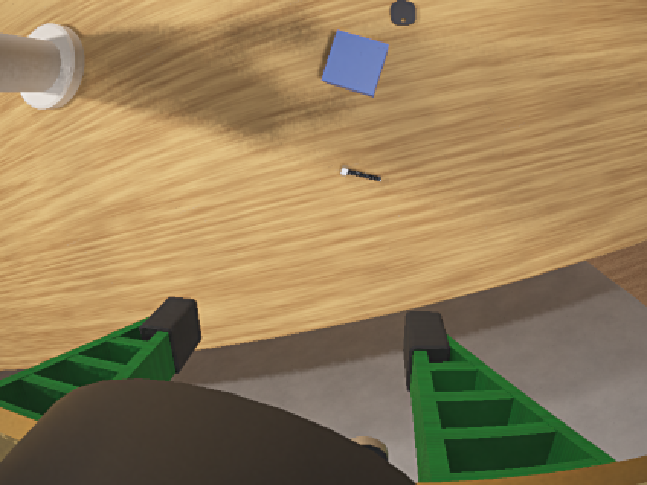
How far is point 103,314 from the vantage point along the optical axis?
0.468 metres

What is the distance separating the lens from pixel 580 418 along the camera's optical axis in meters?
0.525

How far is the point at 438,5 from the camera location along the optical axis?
1.111 ft

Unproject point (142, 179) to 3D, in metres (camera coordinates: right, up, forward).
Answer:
(-0.181, 0.059, 0.416)

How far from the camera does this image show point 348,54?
0.322 m

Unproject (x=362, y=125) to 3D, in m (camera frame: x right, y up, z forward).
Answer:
(0.033, 0.101, 0.377)

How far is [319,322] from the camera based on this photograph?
434 millimetres

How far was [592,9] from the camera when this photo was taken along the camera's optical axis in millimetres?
318

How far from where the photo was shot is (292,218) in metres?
0.408

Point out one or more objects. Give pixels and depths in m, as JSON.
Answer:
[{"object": "key", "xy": [402, 5], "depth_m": 0.340}, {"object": "bolt", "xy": [357, 174], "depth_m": 0.383}, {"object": "block", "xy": [354, 63], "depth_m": 0.324}]

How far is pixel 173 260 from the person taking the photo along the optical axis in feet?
1.429
